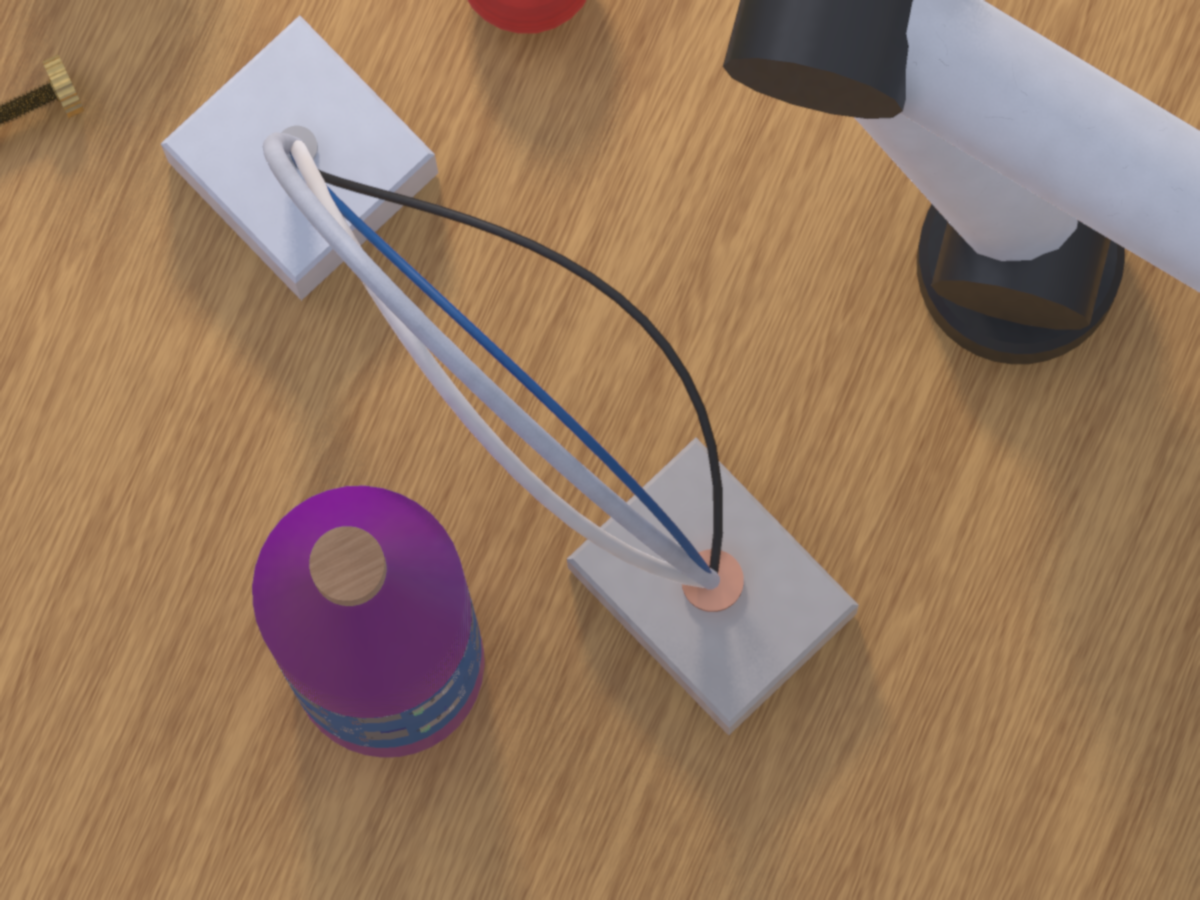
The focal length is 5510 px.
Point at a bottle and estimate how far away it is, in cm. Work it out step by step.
Position in the image: (370, 620)
Edges: (275, 660), (466, 584)
Apparent span = sqrt((466 - 275)^2 + (660 - 584)^2) = 206 px
Physical span: about 8.4 cm
Distance from the camera = focal length * physical span / apparent span = 5510 * 8.4 / 206 = 224.7 cm
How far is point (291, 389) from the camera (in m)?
2.527
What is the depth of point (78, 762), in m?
2.500
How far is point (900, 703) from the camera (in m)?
2.499
